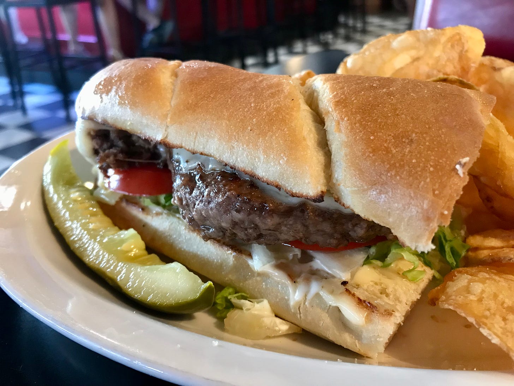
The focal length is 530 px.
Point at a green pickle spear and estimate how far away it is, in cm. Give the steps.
Position in the image: (117, 246)
Edge pixels: (42, 178), (190, 312)
Size in pixels = √((190 − 42)² + (312 − 178)²) = 200 px
Real size ≈ 8.6 cm
Distance from the camera = focal length × real size / size in pixels = 530 × 8.6 / 200 = 22.8 cm
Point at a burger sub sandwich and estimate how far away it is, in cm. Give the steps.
Position in the image: (286, 181)
Edge pixels: (76, 132), (449, 218)
Size in pixels = √((449 − 76)² + (218 − 132)²) = 383 px
Real size ≈ 14.9 cm
Distance from the camera = focal length × real size / size in pixels = 530 × 14.9 / 383 = 20.6 cm
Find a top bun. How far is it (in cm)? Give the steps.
Position in the image: (292, 144)
Edge pixels: (83, 89), (471, 163)
Size in pixels = √((471 − 83)² + (163 − 89)²) = 395 px
Real size ≈ 14.4 cm
Distance from the camera = focal length × real size / size in pixels = 530 × 14.4 / 395 = 19.3 cm
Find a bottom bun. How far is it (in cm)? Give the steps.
Position in the image: (310, 314)
Edge pixels: (102, 206), (400, 322)
Size in pixels = √((400 − 102)² + (322 − 206)²) = 320 px
Real size ≈ 12.8 cm
Distance from the camera = focal length × real size / size in pixels = 530 × 12.8 / 320 = 21.2 cm
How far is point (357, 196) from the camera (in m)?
0.181
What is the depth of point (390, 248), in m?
0.217
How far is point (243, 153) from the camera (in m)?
0.203
